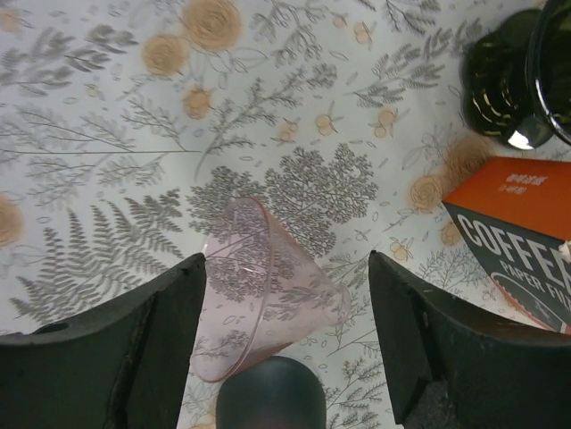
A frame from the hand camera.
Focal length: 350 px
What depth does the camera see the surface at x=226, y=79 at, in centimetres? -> 25.0 cm or so.
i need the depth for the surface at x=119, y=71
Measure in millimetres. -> Its depth is about 245 mm.
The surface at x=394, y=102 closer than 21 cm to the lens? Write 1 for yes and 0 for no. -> 0
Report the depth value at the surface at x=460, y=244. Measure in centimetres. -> Close to 28.3 cm.
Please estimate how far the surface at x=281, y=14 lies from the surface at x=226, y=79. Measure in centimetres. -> About 6.0 cm, straight-line.
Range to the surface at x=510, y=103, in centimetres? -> I'd say 24.2 cm.
